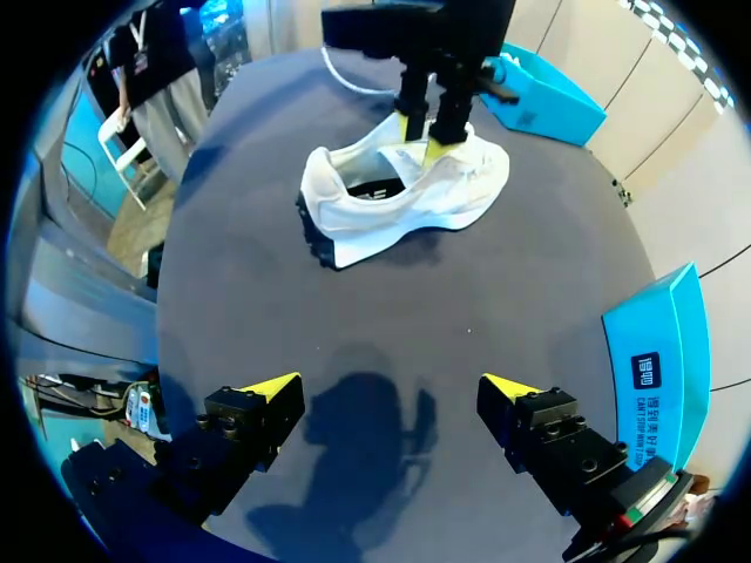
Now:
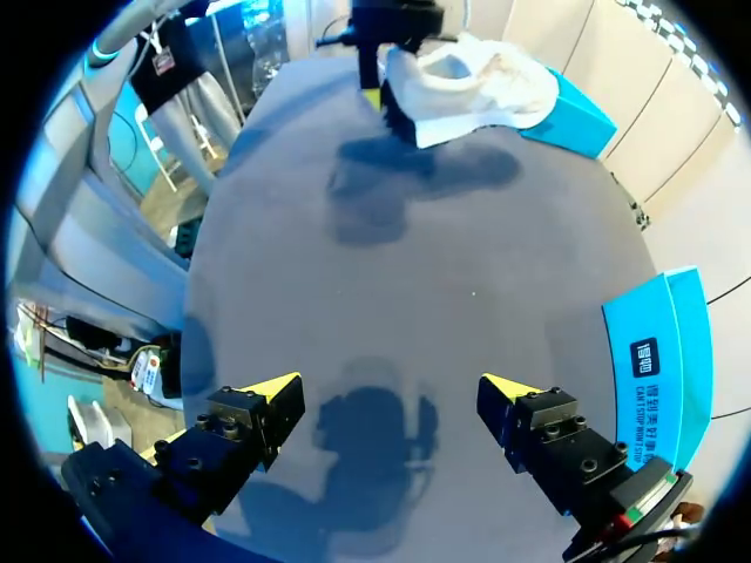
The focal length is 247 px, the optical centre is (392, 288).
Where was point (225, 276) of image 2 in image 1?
[195, 328]
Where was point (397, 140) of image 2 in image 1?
hidden
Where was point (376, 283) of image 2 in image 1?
[359, 326]
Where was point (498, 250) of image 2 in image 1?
[491, 269]
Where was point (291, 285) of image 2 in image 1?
[266, 337]
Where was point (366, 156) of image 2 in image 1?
hidden
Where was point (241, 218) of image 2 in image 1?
[202, 258]
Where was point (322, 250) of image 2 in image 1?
[293, 292]
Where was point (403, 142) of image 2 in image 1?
hidden
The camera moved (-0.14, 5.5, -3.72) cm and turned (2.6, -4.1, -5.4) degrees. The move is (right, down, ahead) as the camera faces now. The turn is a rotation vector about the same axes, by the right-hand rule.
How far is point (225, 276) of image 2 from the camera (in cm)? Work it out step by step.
Match in image 1: (195, 328)
Lens distortion: too large to triangulate
Estimated depth ≈ 28.2 cm
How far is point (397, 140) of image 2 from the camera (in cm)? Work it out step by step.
Match in image 1: hidden, so can't triangulate
Estimated depth ≈ 38.7 cm
